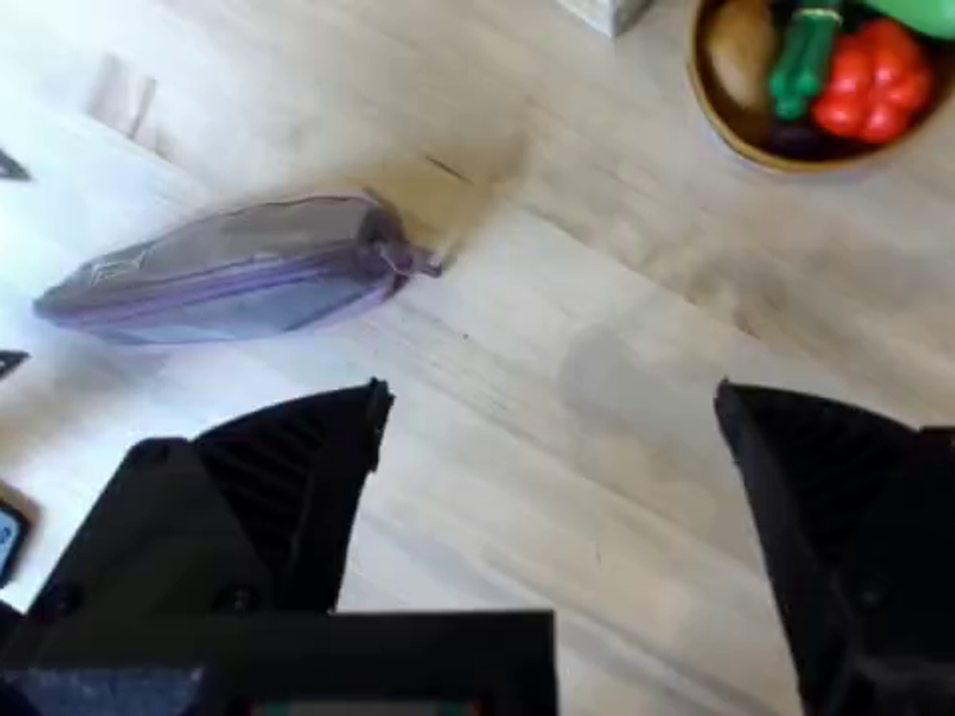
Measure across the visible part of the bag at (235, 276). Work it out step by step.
Actual size: about 22.3 cm
Edge pixels: (49, 320), (405, 236)
Size in pixels = sqrt((405 - 49)^2 + (320 - 236)^2) = 366 px
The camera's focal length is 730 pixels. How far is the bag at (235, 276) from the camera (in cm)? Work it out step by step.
Distance from the camera = focal length * actual size / size in pixels = 730 * 22.3 / 366 = 44.5 cm
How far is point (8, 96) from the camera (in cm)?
52.3
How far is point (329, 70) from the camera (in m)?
0.491
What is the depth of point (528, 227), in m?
0.485
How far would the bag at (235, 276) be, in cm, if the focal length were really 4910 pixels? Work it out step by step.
Distance from the camera = focal length * actual size / size in pixels = 4910 * 22.3 / 366 = 299.2 cm
